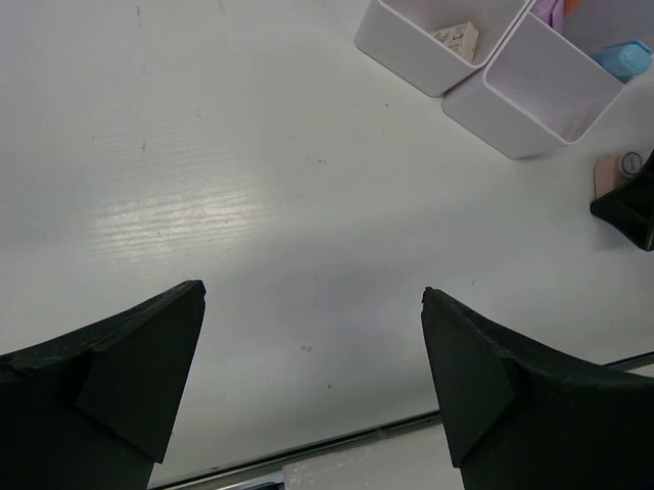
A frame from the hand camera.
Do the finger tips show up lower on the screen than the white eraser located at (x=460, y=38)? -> yes
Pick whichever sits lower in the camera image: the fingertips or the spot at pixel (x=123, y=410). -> the spot at pixel (x=123, y=410)
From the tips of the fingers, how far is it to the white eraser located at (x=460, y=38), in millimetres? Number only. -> 260
